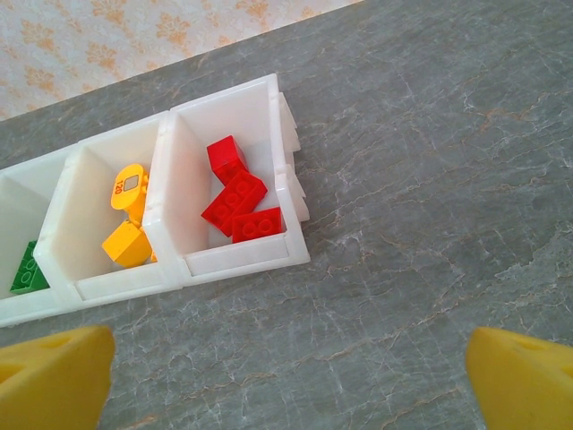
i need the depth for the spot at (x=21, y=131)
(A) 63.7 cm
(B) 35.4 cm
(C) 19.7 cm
A
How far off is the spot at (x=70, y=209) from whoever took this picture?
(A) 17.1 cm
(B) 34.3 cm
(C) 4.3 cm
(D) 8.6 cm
B
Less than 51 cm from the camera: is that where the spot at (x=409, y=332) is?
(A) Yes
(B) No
A
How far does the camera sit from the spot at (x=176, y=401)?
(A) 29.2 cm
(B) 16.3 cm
A
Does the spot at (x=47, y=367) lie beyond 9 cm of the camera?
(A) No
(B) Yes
A
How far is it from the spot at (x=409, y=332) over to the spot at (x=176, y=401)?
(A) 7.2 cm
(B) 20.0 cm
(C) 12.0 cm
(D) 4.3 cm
B
